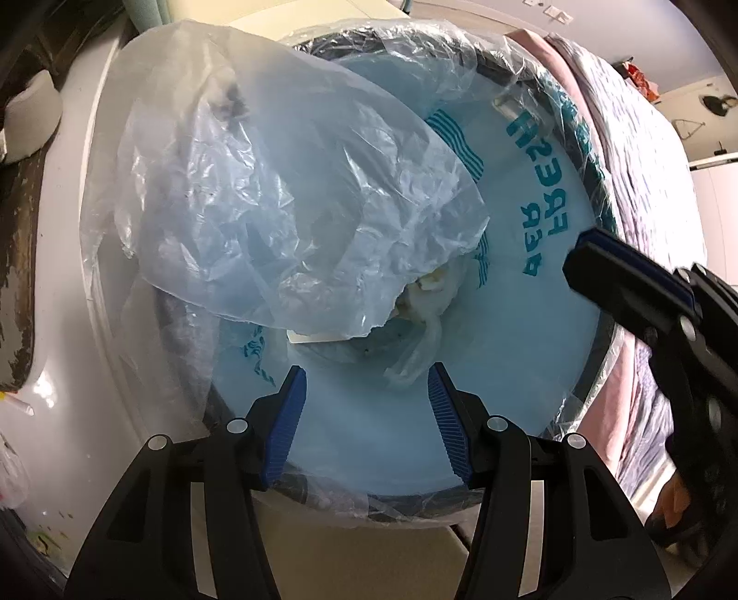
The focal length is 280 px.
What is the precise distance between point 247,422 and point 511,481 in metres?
0.074

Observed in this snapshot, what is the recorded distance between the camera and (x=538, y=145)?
0.407ft

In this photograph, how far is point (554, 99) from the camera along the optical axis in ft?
0.321

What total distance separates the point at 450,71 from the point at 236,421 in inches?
6.78

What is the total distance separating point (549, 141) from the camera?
118 mm

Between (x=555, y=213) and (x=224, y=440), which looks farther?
(x=555, y=213)

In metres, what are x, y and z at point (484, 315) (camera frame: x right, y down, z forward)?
(0.105, 0.014, 0.239)

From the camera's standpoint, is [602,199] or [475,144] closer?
[602,199]

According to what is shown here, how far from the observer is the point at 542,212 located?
0.524ft

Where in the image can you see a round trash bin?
(530, 351)

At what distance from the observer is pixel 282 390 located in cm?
9.6

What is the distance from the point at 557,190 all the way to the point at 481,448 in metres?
0.157

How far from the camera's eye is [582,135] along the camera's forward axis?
10.0 centimetres

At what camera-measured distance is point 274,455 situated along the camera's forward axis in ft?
0.232

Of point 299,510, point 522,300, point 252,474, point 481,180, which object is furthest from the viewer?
point 522,300

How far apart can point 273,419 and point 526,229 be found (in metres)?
0.200

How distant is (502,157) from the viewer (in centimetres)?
14.7

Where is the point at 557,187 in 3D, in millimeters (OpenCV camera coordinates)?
(118, -70, 137)

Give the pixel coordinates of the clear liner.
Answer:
[295, 194]
